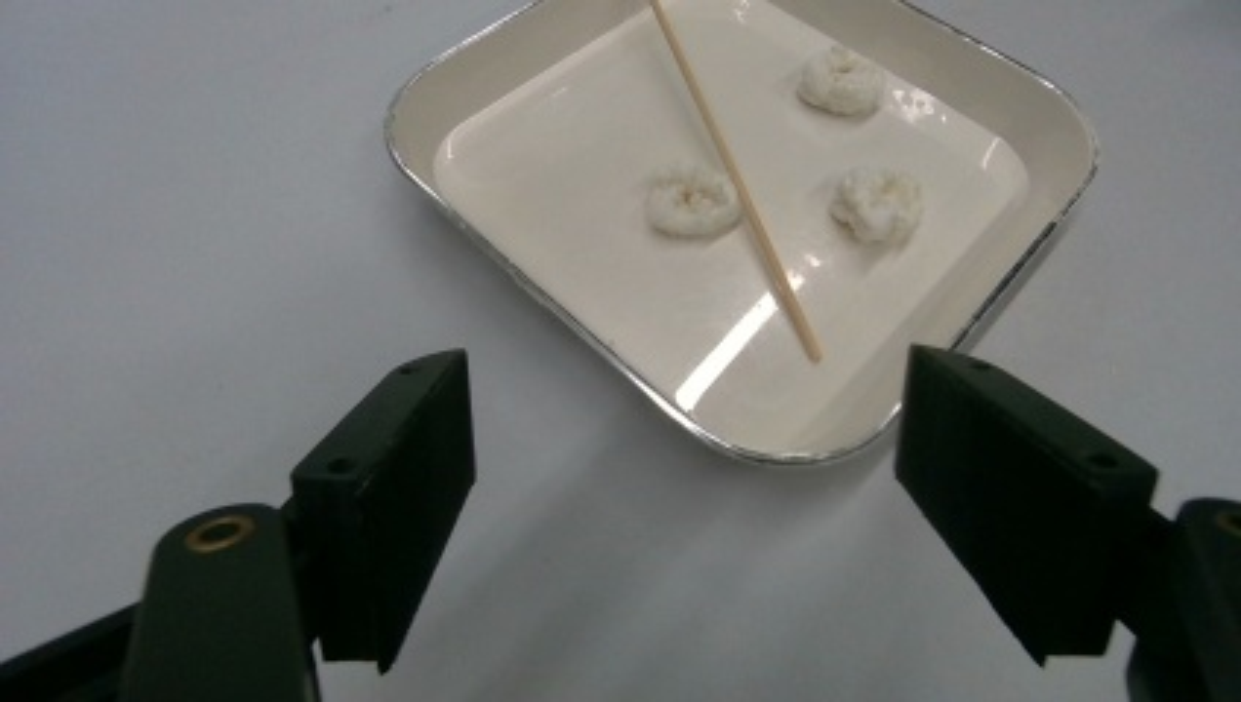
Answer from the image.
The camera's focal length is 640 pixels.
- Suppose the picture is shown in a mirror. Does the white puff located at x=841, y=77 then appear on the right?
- No
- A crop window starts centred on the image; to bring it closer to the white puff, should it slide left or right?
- Right
